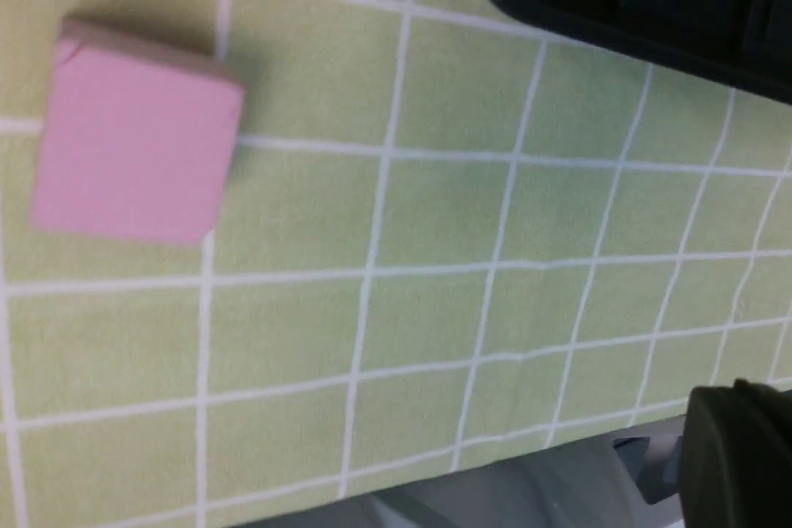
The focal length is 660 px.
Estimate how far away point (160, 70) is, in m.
0.14
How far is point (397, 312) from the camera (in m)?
0.23
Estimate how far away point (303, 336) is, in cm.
21.6
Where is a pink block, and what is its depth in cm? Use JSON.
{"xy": [132, 138], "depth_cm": 14.7}
